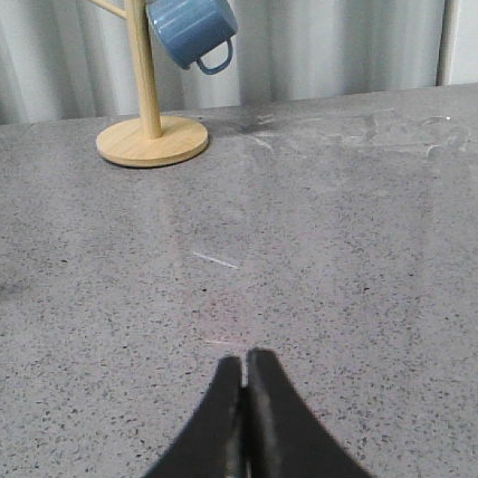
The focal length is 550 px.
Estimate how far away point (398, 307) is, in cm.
36.2
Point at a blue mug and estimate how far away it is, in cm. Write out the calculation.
Location: (192, 21)
Edge pixels: (164, 47), (233, 12)
Span in pixels = sqrt((233 - 164)**2 + (47 - 12)**2) = 77 px
Physical span ~ 8.0 cm
Distance from the camera = focal length * physical span / span in pixels = 550 * 8.0 / 77 = 57.1 cm
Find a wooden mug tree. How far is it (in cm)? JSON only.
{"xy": [150, 141], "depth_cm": 61.3}
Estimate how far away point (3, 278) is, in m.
0.421
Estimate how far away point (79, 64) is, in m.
0.725
